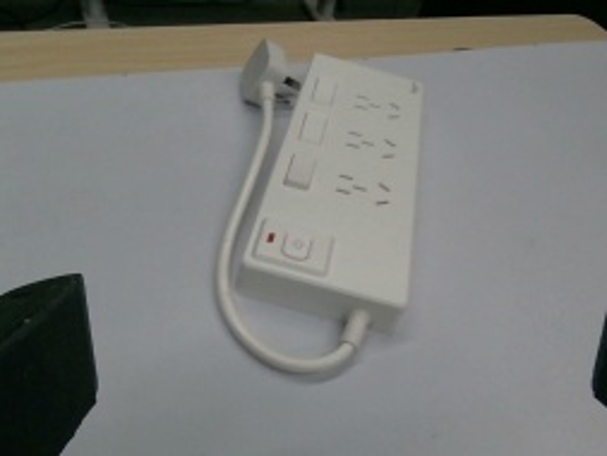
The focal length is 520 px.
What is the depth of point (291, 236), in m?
0.27
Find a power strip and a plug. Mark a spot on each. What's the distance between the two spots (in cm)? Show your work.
Power strip: at (325, 265), depth ≈ 26.1 cm
Plug: at (265, 68), depth ≈ 34.8 cm
Gap in the image plane ≈ 14.1 cm
Depth gap = 34.8 - 26.1 = 8.7 cm
Total distance = sqrt(gap in the image plane^2 + depth gap^2) = sqrt(14.1^2 + 8.7^2) = 16.6 cm
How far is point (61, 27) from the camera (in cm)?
145.7
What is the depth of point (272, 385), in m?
0.24
